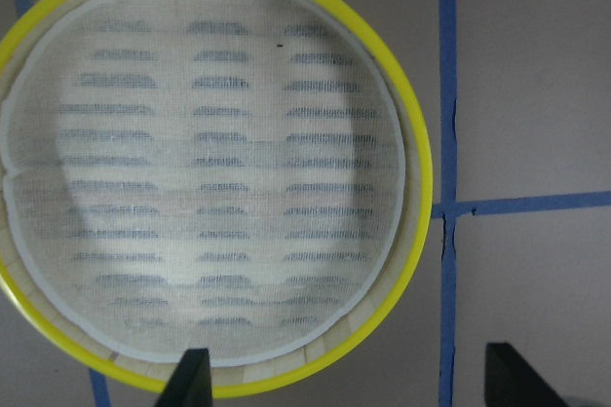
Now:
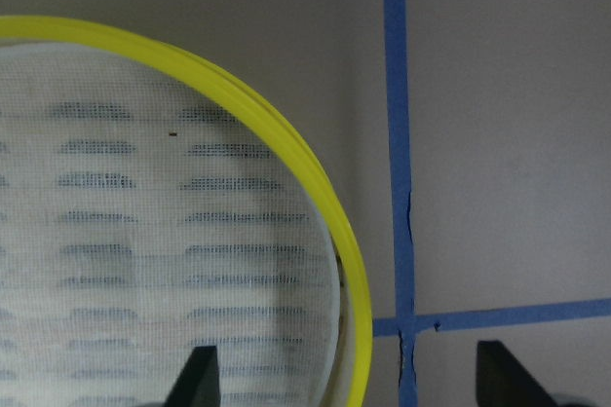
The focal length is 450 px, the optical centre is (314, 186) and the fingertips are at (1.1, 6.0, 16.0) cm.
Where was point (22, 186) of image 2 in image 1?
[168, 86]
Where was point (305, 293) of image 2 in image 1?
[376, 172]
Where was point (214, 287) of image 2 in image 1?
[307, 167]
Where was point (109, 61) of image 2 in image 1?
out of view
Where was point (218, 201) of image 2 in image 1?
[312, 98]
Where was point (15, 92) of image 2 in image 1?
[164, 12]
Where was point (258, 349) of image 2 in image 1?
[339, 216]
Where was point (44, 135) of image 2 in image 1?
[184, 47]
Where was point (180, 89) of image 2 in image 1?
[287, 9]
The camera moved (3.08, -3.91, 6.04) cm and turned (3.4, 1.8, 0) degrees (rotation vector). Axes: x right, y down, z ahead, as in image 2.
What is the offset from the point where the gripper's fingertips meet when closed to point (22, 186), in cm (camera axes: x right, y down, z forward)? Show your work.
In image 1: (168, 86)
Lens distortion: small
With the camera's turn undone = (168, 86) rotated by (-3.4, -1.8, 0) degrees = (154, 113)
Parallax in x = 154 - 22 = 132 px
Pixels from centre = 154 - 314 = -160 px
Depth = (focal length * move right - pixels from centre * move ahead) / parallax = (450 * 3.08 - (-160) * 6.04) / 132 = (1386 - (-966.4)) / 132 = 2352.4 / 132 = 17.8 cm
Right of the camera = (x - centre x) * depth / focal length = (22 - 314) * 17.8 / 450 = -11.6 cm
Down from the camera = (y - centre y) * depth / focal length = (186 - 186) * 17.8 / 450 = 0.0 cm
From the fingertips = (right, down, depth) - fingertips = (-11.6, 0.0, 17.8) - (1.1, 6.0, 16.0) = (-12.7, -6.0, 1.8) cm
Between the fingers? no
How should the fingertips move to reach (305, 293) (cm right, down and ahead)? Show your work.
In image 1: (376, 172)
Lens distortion: small
With the camera's turn undone = (376, 172) rotated by (-3.4, -1.8, 0) degrees = (362, 199)
Parallax in y = 199 - 293 = -94 px
Pixels from centre = 199 - 186 = 13 px
Depth = (focal length * move down - pixels from centre * move ahead) / parallax = (450 * (-3.91) - 13 * 6.04) / (-94) = (-1759.5 - 78.52) / (-94) = -1838.02 / (-94) = 19.6 cm
Right of the camera = (x - centre x) * depth / focal length = (305 - 314) * 19.6 / 450 = -0.4 cm
Down from the camera = (y - centre y) * depth / focal length = (293 - 186) * 19.6 / 450 = 4.7 cm
From the fingertips = (right, down, depth) - fingertips = (-0.4, 4.7, 19.6) - (1.1, 6.0, 16.0) = (-1.5, -1.3, 3.6) cm
Between the fingers? no
